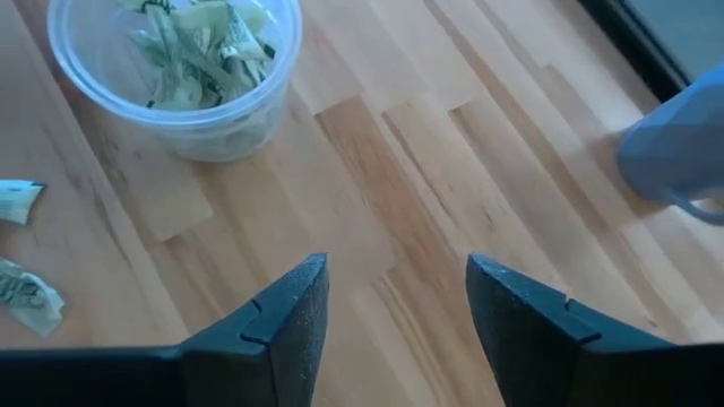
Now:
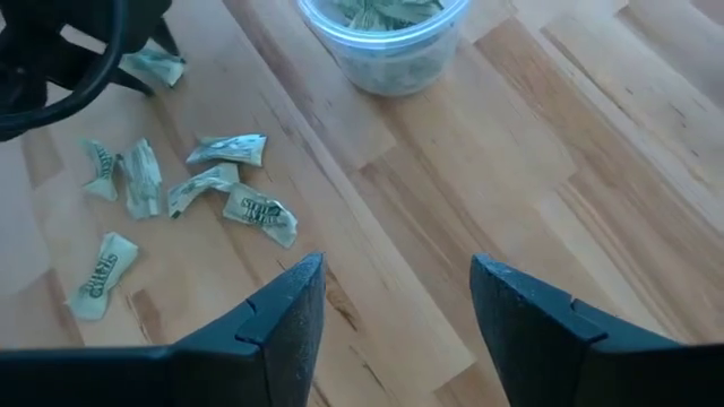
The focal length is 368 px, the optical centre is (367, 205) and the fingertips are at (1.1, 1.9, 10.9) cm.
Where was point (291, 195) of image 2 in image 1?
[63, 267]
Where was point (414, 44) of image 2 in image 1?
[224, 122]
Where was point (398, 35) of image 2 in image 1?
[205, 115]
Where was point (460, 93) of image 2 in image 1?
[292, 165]
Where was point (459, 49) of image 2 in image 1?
[297, 117]
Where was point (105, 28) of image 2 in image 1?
out of view
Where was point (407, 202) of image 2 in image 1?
[214, 286]
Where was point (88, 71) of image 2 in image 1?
out of view
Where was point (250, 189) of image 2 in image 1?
[0, 257]
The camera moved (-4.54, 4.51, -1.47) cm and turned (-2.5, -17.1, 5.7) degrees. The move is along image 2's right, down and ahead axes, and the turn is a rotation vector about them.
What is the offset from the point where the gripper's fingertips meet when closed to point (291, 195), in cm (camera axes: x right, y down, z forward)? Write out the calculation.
Match in image 1: (63, 267)
Lens distortion: small
Corrected for the turn = (63, 267) rotated by (2.5, 17.1, -5.7) degrees = (221, 262)
Shift in x = 221 - 291 = -70 px
Pixels from centre = 221 - 367 = -146 px
Depth = (focal length * move right - pixels from centre * move ahead) / shift = (368 * (-4.54) - (-146) * (-1.47)) / (-70) = (-1670.72 - 214.62) / (-70) = -1885.34 / (-70) = 26.9 cm
Right of the camera = (x - centre x) * depth / focal length = (291 - 367) * 26.9 / 368 = -5.6 cm
Down from the camera = (y - centre y) * depth / focal length = (195 - 205) * 26.9 / 368 = -0.7 cm
From the fingertips = (right, down, depth) - fingertips = (-5.6, -0.7, 26.9) - (1.1, 1.9, 10.9) = (-6.7, -2.6, 16.0) cm
Between the fingers? no
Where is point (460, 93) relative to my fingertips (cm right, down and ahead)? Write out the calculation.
Match in image 1: (292, 165)
Lens distortion: small
Corrected for the turn = (292, 165) rotated by (2.5, 17.1, -5.7) degrees = (398, 152)
Shift in x = 398 - 460 = -62 px
Pixels from centre = 398 - 367 = 31 px
Depth = (focal length * move right - pixels from centre * move ahead) / shift = (368 * (-4.54) - 31 * (-1.47)) / (-62) = (-1670.72 - (-45.57)) / (-62) = -1625.15 / (-62) = 26.2 cm
Right of the camera = (x - centre x) * depth / focal length = (460 - 367) * 26.2 / 368 = 6.6 cm
Down from the camera = (y - centre y) * depth / focal length = (93 - 205) * 26.2 / 368 = -8.0 cm
From the fingertips = (right, down, depth) - fingertips = (6.6, -8.0, 26.2) - (1.1, 1.9, 10.9) = (5.5, -9.9, 15.3) cm
Between the fingers? no
